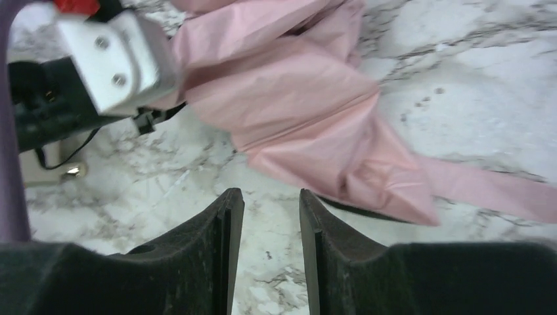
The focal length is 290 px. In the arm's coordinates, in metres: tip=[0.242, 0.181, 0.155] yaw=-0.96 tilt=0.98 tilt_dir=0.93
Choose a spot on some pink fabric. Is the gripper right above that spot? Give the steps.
Pink fabric: pixel (277, 88)
Going straight down, the gripper lands at: (324, 185)
Error right in the picture ≈ -0.015 m
Error up in the picture ≈ 0.068 m
Picture right, in the arm's axes = (cos(yaw), sin(yaw)) = (cos(-0.96), sin(-0.96)) = (0.574, -0.819)
Picture up, in the arm's axes = (-sin(yaw), cos(yaw)) = (0.819, 0.574)
Move = error right · picture right + error up · picture up = -0.015 · (0.574, -0.819) + 0.068 · (0.819, 0.574) = (0.047, 0.051) m
Target = tip + move = (0.242, 0.181) + (0.047, 0.051) = (0.289, 0.232) m
Distance to move = √(0.047² + 0.051²) = 0.069 m
Lined up (within 0.02 m)? 0.069 ≥ 0.02, so no
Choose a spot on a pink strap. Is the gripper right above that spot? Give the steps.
Pink strap: pixel (511, 195)
Going straight down, the gripper lands at: (324, 185)
Error right in the picture ≈ 0.138 m
Error up in the picture ≈ -0.009 m
Picture right, in the arm's axes = (cos(yaw), sin(yaw)) = (cos(-0.96), sin(-0.96)) = (0.574, -0.819)
Picture up, in the arm's axes = (-sin(yaw), cos(yaw)) = (0.819, 0.574)
Move = error right · picture right + error up · picture up = 0.138 · (0.574, -0.819) + (-0.009) · (0.819, 0.574) = (0.072, -0.118) m
Target = tip + move = (0.242, 0.181) + (0.072, -0.118) = (0.314, 0.063) m
Distance to move = √(0.072² + (-0.118)²) = 0.138 m
Lined up (within 0.02 m)? 0.138 ≥ 0.02, so no
